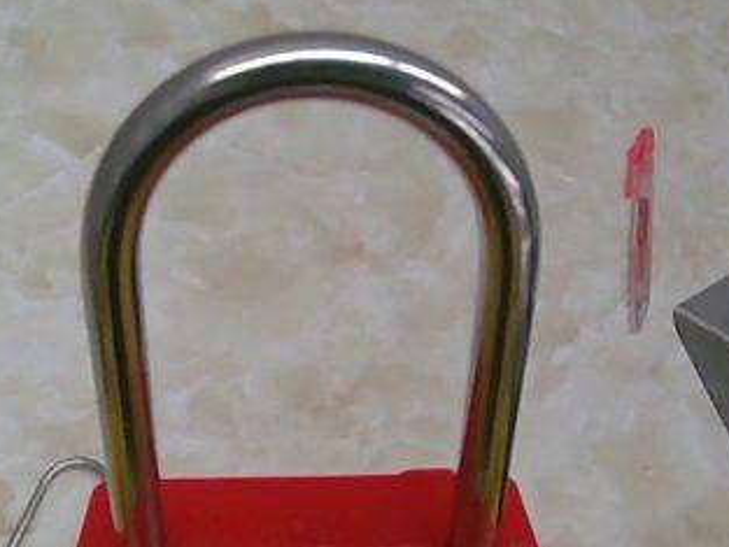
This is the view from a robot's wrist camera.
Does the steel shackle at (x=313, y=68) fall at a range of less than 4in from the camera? yep
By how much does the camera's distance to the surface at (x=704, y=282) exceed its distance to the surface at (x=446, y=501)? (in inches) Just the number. 17.5
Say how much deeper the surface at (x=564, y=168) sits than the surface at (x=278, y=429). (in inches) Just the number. 5.5
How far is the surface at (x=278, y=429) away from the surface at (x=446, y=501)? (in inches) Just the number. 12.9
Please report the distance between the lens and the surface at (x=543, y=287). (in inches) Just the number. 19.2
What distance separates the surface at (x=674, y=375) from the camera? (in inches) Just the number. 19.0
